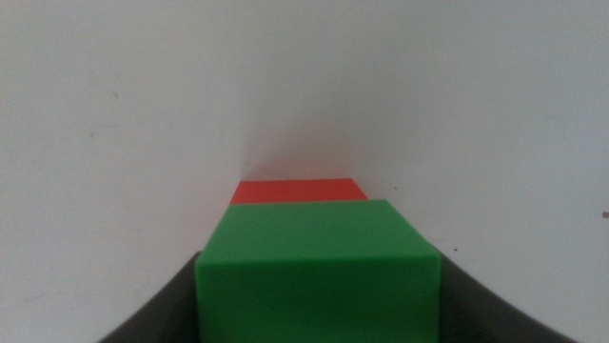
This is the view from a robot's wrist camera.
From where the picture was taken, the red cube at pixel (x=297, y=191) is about 0.171 m away.
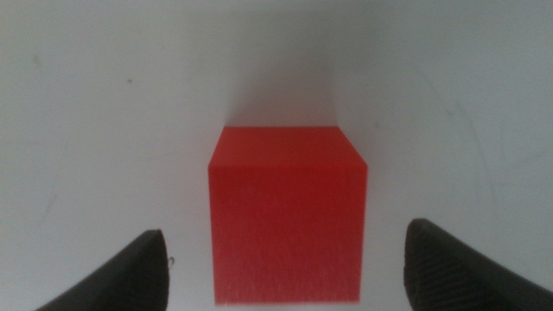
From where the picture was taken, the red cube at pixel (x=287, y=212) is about 0.119 m away.
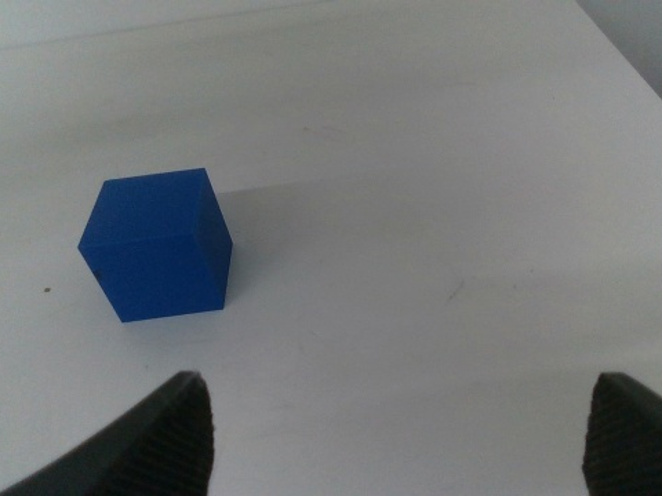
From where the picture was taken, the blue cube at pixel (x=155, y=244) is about 0.281 m away.
